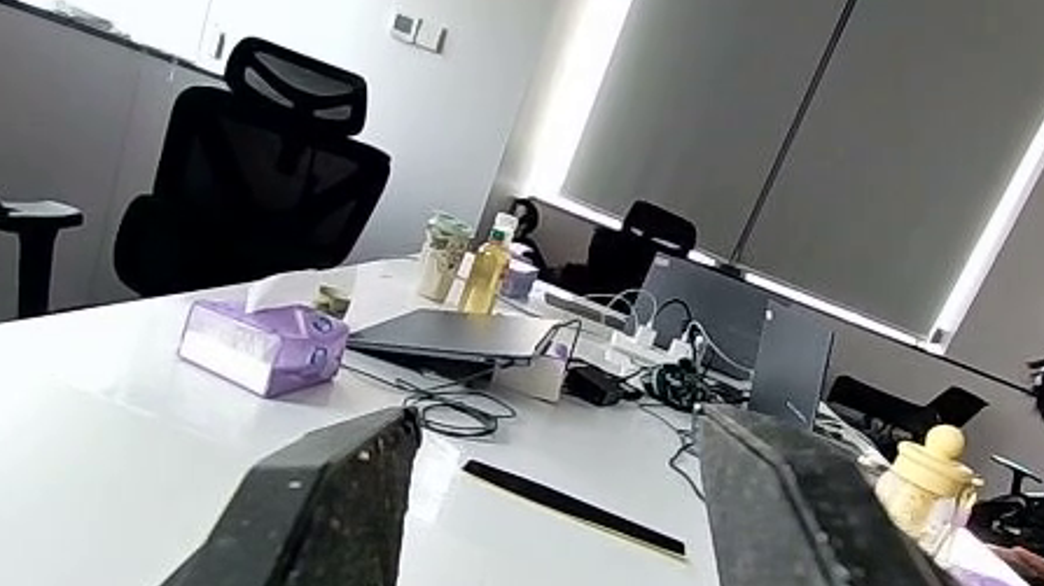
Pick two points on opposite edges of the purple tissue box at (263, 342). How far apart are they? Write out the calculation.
Actual size ~ 7.5 cm
Edge pixels: (260, 395), (265, 311)
Apparent size = sqrt((265 - 260)**2 + (395 - 311)**2) = 84 px
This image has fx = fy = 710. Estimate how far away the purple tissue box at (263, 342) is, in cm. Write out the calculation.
Depth = focal length * actual size / apparent size = 710 * 7.5 / 84 = 63.4 cm
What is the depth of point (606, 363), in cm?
128.2
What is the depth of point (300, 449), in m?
0.080
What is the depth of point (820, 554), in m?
0.062
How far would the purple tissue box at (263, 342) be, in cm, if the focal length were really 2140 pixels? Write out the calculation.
Depth = focal length * actual size / apparent size = 2140 * 7.5 / 84 = 191.1 cm
